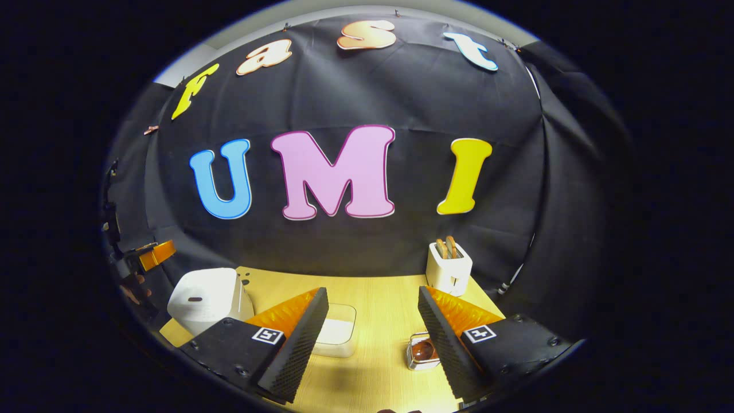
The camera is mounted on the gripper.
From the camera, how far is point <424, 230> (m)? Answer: Approx. 0.644 metres.
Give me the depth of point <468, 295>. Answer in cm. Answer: Approx. 53.5 centimetres.
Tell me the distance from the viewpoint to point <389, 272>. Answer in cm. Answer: Approx. 72.6 centimetres.
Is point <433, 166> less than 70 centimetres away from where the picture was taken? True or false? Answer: True.
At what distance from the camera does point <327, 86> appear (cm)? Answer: Approx. 40.6 centimetres.
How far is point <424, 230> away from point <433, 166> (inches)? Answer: Approx. 10.4 inches.
